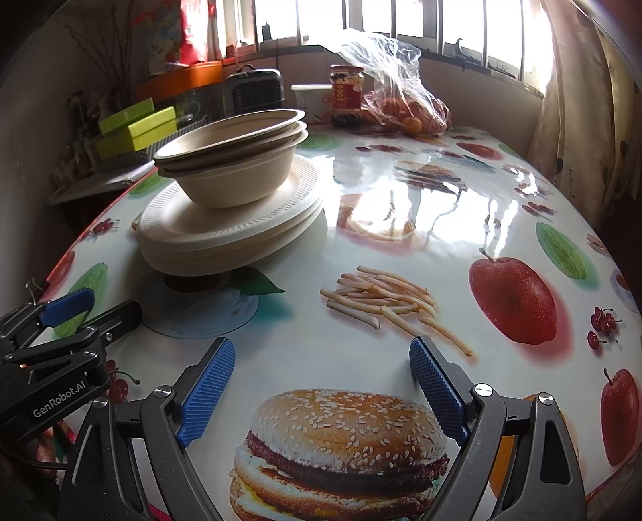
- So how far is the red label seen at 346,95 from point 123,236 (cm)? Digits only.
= 43.3
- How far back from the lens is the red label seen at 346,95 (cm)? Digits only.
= 37.8
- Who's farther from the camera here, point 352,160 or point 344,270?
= point 352,160
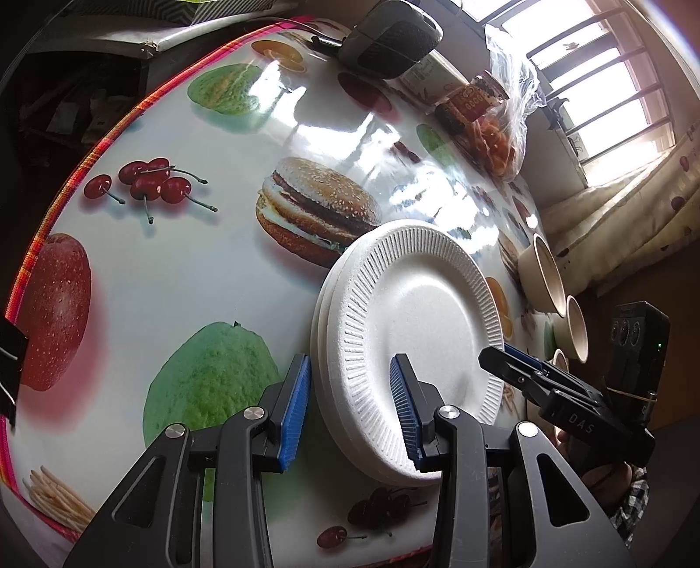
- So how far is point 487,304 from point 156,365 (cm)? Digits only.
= 22.9
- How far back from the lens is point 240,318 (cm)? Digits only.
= 12.5
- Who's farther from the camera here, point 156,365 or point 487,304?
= point 487,304
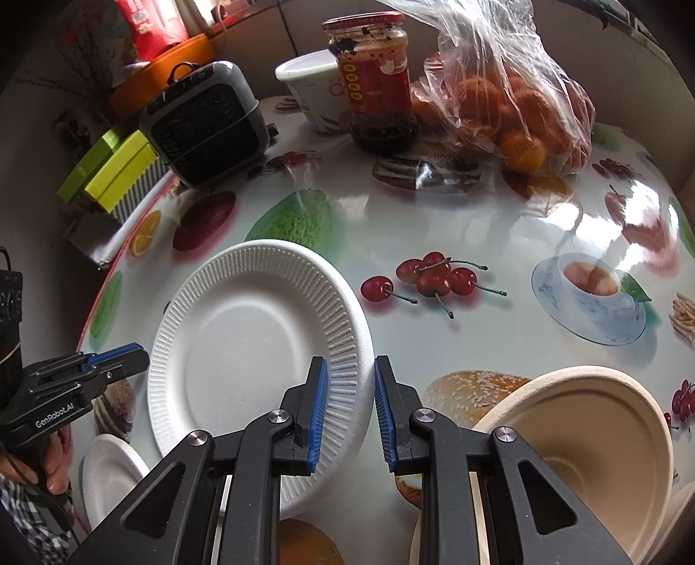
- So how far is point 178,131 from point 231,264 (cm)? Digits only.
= 16.9
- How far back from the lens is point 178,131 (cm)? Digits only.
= 18.9
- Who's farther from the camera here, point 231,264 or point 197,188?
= point 197,188
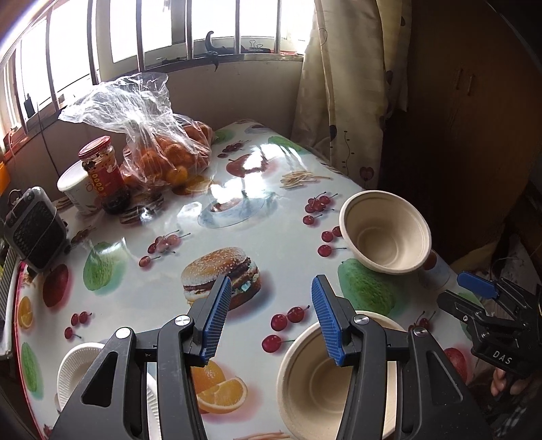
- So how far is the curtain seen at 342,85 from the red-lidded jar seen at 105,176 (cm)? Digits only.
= 53.9
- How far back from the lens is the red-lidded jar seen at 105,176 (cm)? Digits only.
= 25.8
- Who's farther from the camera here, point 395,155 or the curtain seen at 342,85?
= point 395,155
